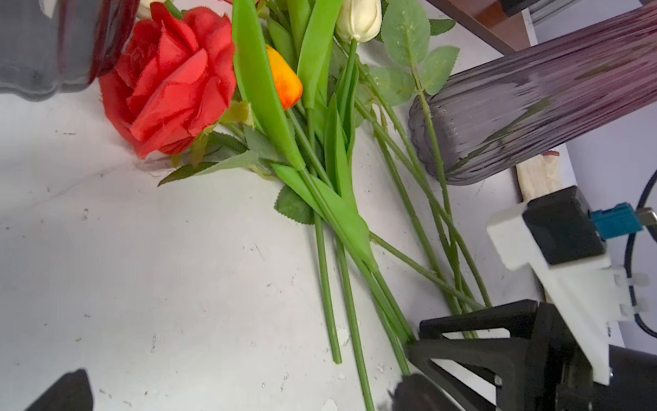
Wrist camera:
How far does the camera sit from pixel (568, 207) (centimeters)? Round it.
22

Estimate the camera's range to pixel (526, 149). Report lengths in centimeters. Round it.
35

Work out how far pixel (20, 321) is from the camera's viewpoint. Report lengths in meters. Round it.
0.13

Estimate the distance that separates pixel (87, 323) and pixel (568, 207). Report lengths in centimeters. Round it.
24

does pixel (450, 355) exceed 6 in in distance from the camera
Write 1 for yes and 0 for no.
1

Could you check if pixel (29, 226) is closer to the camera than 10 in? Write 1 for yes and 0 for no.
1

